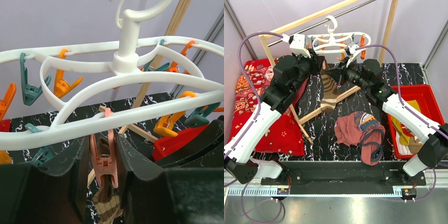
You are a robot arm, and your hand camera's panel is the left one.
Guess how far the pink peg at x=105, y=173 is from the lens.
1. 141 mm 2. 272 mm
1

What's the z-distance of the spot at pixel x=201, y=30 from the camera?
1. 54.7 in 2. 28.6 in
2

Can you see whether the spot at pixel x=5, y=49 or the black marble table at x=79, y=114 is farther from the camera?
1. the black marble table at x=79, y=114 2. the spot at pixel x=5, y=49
1

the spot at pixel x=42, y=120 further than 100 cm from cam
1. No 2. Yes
1

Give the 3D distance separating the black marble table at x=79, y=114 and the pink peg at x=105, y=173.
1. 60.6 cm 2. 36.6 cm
1

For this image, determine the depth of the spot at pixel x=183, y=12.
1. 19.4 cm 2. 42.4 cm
2

